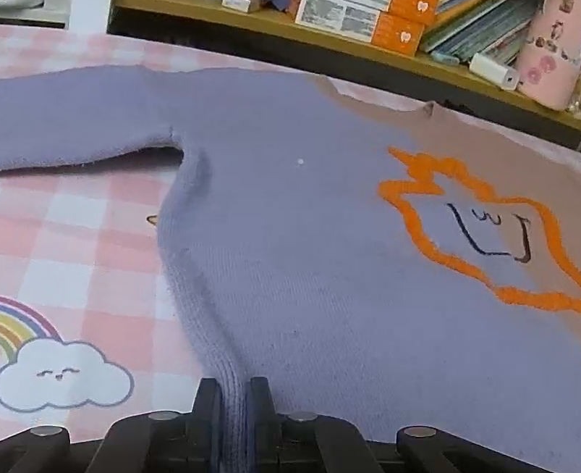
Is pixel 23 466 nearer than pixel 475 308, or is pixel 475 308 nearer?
pixel 23 466

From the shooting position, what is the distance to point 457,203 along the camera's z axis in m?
0.334

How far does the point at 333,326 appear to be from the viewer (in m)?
0.201

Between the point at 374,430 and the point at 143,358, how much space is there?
8.0 centimetres

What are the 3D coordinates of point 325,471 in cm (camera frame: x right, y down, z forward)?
(0.6, 3.7, 8.0)

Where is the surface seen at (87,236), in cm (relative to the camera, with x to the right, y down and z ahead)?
(-8.6, 0.0, 21.9)

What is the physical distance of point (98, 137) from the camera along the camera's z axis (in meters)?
0.270

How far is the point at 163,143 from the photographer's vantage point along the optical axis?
281 millimetres

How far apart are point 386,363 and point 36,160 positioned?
188mm

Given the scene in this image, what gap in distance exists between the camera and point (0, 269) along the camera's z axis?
7.32 inches

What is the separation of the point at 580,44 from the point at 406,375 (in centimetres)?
57.3

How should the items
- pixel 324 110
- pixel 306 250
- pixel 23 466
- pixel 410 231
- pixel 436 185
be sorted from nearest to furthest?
1. pixel 23 466
2. pixel 306 250
3. pixel 410 231
4. pixel 436 185
5. pixel 324 110

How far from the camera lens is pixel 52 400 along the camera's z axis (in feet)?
0.483

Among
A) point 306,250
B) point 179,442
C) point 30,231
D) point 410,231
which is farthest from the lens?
point 410,231

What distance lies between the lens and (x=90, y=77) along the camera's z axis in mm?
326

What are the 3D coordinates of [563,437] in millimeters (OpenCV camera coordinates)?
(108, 76, 181)

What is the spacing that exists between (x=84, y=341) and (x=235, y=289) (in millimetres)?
61

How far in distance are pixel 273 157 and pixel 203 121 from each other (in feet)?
0.177

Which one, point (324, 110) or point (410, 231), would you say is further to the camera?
point (324, 110)

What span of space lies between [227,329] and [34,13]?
0.496 m

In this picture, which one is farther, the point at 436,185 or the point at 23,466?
the point at 436,185

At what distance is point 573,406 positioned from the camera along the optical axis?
0.196 meters

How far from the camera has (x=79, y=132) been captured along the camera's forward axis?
0.897 ft
